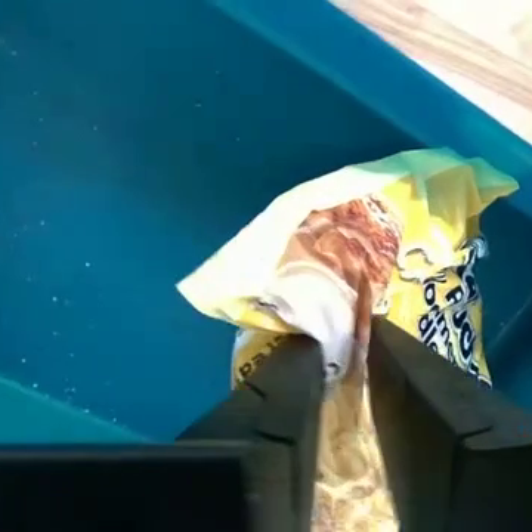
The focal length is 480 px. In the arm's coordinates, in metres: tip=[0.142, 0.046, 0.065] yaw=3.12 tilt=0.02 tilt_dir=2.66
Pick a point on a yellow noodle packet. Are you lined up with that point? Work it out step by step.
Yellow noodle packet: pixel (364, 244)
Going straight down, the gripper lands at: (354, 345)
Gap right in the picture ≈ 0.001 m
Gap up in the picture ≈ 0.024 m
Picture right, in the arm's axes = (cos(yaw), sin(yaw)) = (cos(3.12), sin(3.12)) = (-1.000, 0.022)
Picture up, in the arm's axes = (-sin(yaw), cos(yaw)) = (-0.022, -1.000)
Move = gap right × picture right + gap up × picture up = 0.001 × (-1.000, 0.022) + 0.024 × (-0.022, -1.000) = (-0.002, -0.024) m
Goal = tip + move = (0.142, 0.046) + (-0.002, -0.024) = (0.140, 0.022) m
Distance to move = √((-0.002)² + (-0.024)²) = 0.024 m
Lined up (within 0.02 m)? 0.024 ≥ 0.02, so no
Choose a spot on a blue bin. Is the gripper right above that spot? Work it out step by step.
Blue bin: pixel (76, 133)
Going straight down, the gripper lands at: (354, 345)
Gap right in the picture ≈ -0.087 m
Gap up in the picture ≈ 0.039 m
Picture right, in the arm's axes = (cos(yaw), sin(yaw)) = (cos(3.12), sin(3.12)) = (-1.000, 0.022)
Picture up, in the arm's axes = (-sin(yaw), cos(yaw)) = (-0.022, -1.000)
Move = gap right × picture right + gap up × picture up = -0.087 × (-1.000, 0.022) + 0.039 × (-0.022, -1.000) = (0.086, -0.041) m
Goal = tip + move = (0.142, 0.046) + (0.086, -0.041) = (0.228, 0.005) m
Distance to move = √(0.086² + (-0.041)²) = 0.095 m
Lined up (within 0.02 m)? 0.095 ≥ 0.02, so no
